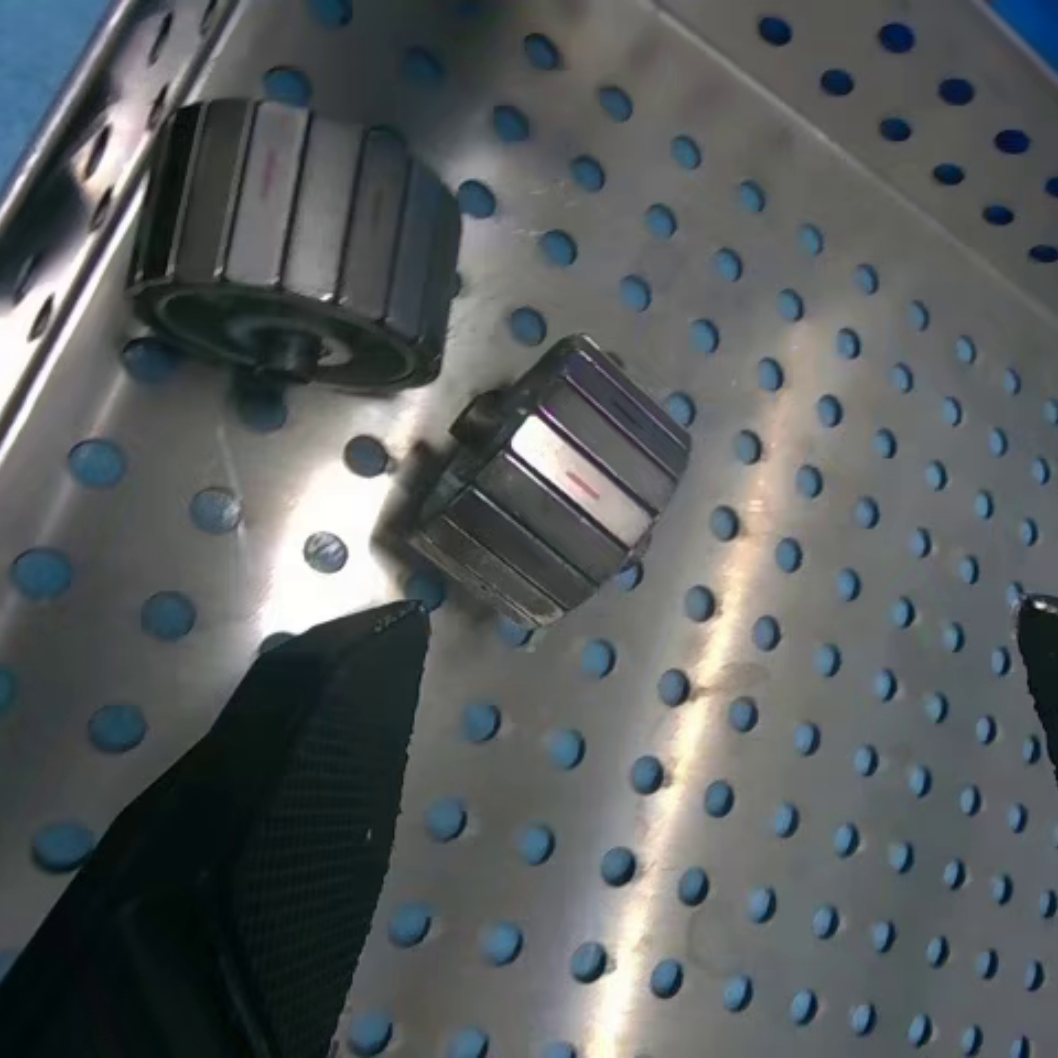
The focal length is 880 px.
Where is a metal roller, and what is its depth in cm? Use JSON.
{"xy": [294, 243], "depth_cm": 10.4}
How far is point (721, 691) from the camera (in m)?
0.170
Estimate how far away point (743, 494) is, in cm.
17.6
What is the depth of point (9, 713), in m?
0.111
